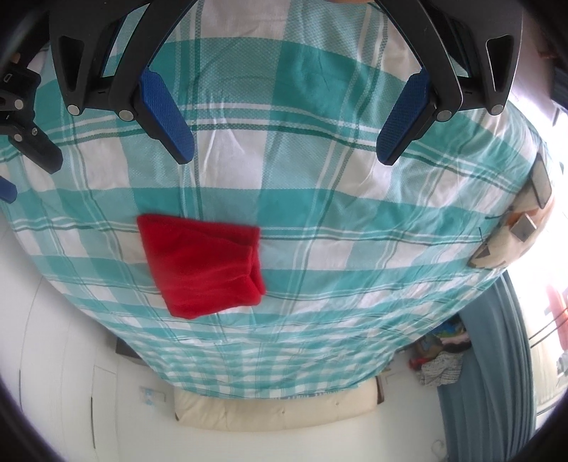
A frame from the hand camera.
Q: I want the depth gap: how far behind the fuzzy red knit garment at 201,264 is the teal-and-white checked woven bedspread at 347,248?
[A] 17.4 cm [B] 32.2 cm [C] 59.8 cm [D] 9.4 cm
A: [D]
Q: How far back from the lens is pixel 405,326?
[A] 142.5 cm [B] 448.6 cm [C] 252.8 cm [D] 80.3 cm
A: [D]
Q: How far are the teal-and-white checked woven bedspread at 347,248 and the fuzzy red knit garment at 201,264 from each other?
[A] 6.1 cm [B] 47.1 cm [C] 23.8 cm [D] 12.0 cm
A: [C]
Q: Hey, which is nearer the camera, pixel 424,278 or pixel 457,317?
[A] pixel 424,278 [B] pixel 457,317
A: [A]
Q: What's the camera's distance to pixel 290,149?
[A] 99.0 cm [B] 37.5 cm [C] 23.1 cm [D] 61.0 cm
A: [C]
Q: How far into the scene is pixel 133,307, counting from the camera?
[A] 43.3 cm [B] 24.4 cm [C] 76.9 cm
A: [A]
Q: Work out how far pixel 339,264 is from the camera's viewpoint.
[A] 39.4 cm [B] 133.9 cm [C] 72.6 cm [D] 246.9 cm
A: [A]
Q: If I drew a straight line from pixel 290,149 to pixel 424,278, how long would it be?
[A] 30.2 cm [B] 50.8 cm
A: [B]
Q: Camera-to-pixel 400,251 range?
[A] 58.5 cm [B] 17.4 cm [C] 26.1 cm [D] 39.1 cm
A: [D]
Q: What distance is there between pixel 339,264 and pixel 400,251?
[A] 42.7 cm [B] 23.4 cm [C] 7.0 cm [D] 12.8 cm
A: [D]
